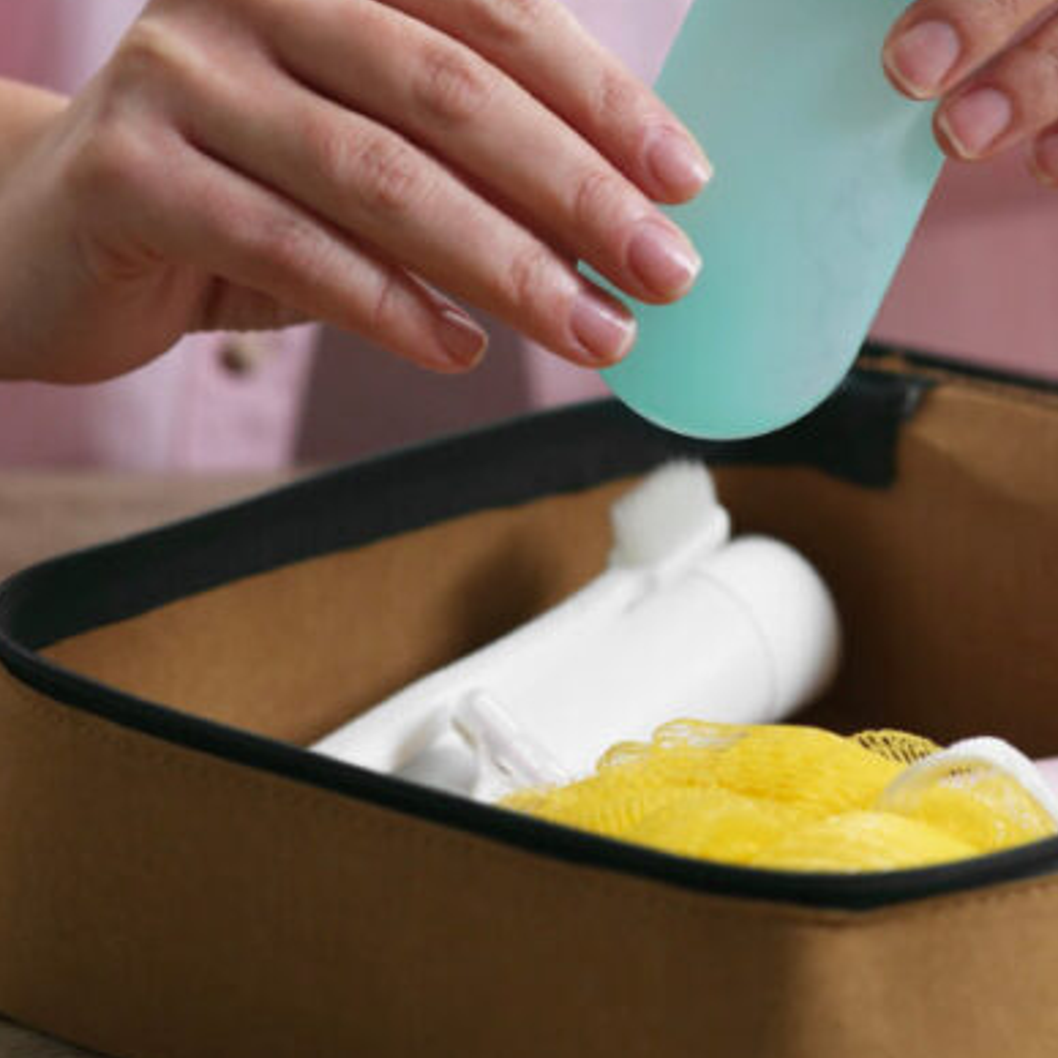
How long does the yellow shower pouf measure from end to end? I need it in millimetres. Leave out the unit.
104
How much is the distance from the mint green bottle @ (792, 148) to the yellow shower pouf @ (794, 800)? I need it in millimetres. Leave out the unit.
126
